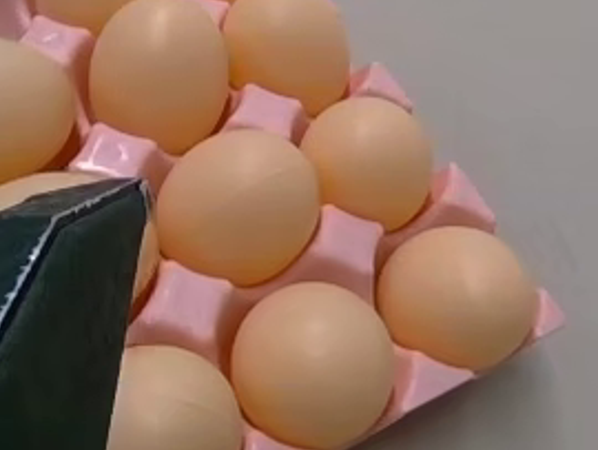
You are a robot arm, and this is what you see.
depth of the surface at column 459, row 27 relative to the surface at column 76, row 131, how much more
10.3 cm
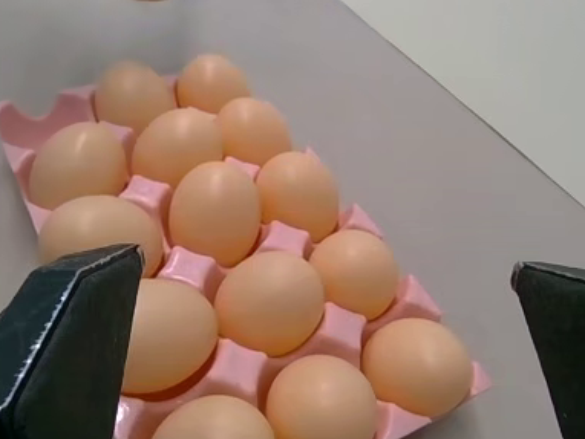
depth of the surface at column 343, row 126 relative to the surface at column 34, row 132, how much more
8.4 cm
